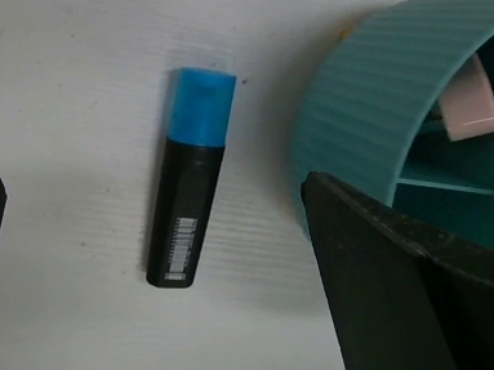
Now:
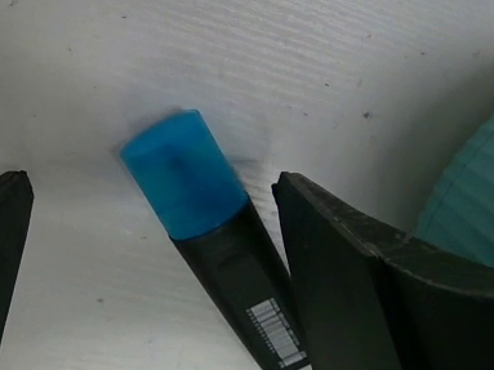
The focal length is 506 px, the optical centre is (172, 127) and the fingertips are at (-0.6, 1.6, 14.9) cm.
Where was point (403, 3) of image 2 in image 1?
[251, 5]
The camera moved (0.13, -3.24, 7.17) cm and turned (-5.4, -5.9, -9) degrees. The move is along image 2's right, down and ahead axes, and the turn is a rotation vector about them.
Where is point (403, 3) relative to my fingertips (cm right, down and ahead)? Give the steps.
Match in image 1: (251, 5)
Lens distortion: small
With the camera's turn undone = (251, 5) rotated by (5.4, 5.9, 9) degrees = (331, -31)
Parallax in x = 331 - 403 = -72 px
Pixels from centre = 331 - 172 = 159 px
Depth = (focal length * move right - pixels from centre * move ahead) / parallax = (506 * 0.13 - 159 * 7.17) / (-72) = (65.78 - 1140.03) / (-72) = -1074.25 / (-72) = 14.9 cm
Right of the camera = (x - centre x) * depth / focal length = (403 - 172) * 14.9 / 506 = 6.8 cm
Down from the camera = (y - centre y) * depth / focal length = (3 - 127) * 14.9 / 506 = -3.7 cm
Offset = (right, down, depth) - fingertips = (6.8, -3.7, 14.9) - (-0.6, 1.6, 14.9) = (7.4, -5.3, 0.0) cm
Would closing now pinch that exact spot? no
